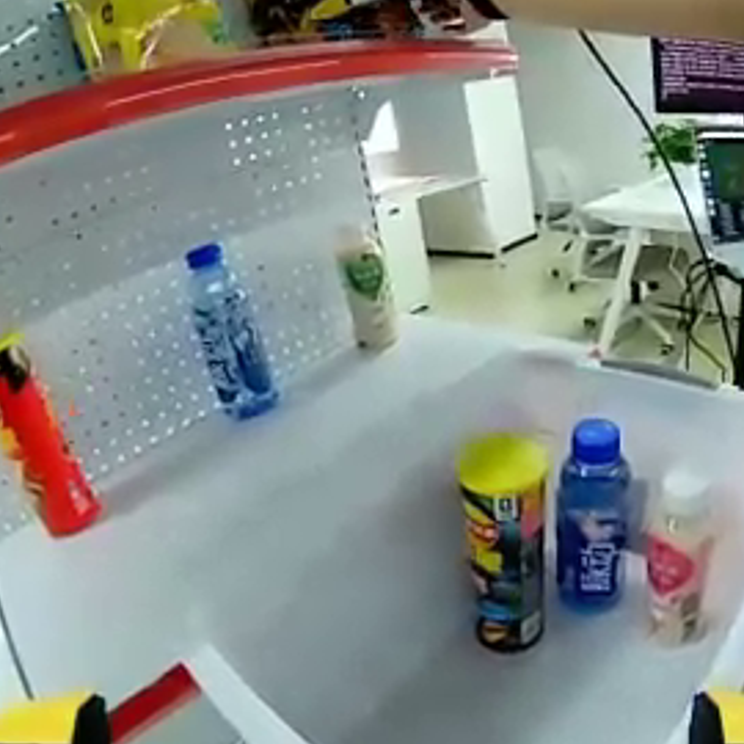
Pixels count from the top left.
- Left or right: which way does the blue bottle near <593, 513> travel to reach the pale bottle near <370, 285> in this shot?
- Left.
- Is the pale bottle near <370, 285> down or up from the white shopping basket near <742, 445> as it appears in the image?
- Up.
- Down or up in the picture: which way must the red chip can near <34, 431> go to end up at the small white-and-pink bottle near <679, 558>?
- Down.
- In the camera's frame, what displacement brings the white shopping basket near <742, 445> to where the blue bottle near <593, 513> is? Give left/right, up/down and forward/back.
- 4.6 inches left, 2.3 inches down, 1.9 inches forward.
- Looking at the pale bottle near <370, 285>, would the white shopping basket near <742, 445> have to come closer to the camera or go farther from it to end up there?
- Farther.
- Which is it for the pale bottle near <370, 285> to reach the yellow can near <505, 541>: farther from the camera, or closer to it?
- Closer.
- Someone wants to drag the yellow can near <505, 541> to the white shopping basket near <742, 445>. Do they drag it right or left in the picture?
- Right.
